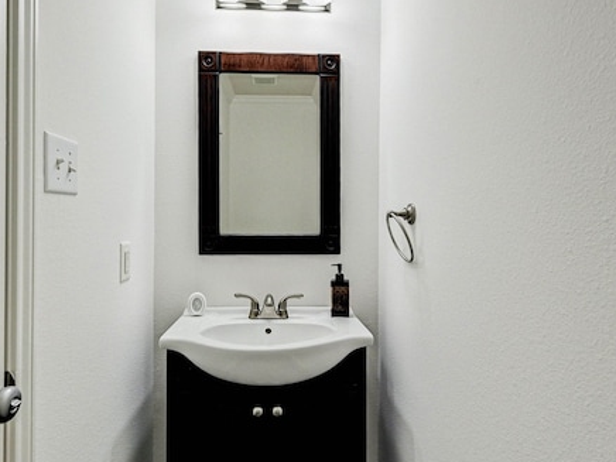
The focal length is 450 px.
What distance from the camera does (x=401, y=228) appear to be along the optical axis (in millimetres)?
1360

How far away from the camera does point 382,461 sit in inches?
67.4

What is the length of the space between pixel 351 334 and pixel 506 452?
66 centimetres

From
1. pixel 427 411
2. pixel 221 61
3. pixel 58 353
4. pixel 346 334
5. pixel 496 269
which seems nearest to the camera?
pixel 496 269

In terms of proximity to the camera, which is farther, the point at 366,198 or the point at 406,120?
the point at 366,198

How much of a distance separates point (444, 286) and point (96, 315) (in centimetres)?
86

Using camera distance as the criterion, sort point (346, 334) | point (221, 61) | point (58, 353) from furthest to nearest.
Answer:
1. point (221, 61)
2. point (346, 334)
3. point (58, 353)

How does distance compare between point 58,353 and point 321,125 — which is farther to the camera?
point 321,125

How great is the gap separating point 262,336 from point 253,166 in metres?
0.63

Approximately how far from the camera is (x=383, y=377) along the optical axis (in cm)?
168

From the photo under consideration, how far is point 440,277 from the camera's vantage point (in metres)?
1.07

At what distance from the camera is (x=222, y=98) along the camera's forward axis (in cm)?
170

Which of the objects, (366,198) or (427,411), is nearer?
(427,411)

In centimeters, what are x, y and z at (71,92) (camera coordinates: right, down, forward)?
(-51, -30, 97)

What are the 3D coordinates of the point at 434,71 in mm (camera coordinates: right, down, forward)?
(315, -398, 1095)

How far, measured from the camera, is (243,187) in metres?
1.72

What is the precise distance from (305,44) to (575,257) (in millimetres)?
1405

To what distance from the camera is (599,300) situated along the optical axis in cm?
54

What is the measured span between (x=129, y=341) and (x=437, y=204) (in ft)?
3.37

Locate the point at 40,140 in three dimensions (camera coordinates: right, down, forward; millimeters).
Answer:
(-496, -169, 835)

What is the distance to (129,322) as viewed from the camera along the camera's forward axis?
1.43 metres

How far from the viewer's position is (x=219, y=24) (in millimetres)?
1689

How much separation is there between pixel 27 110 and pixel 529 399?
0.95 metres
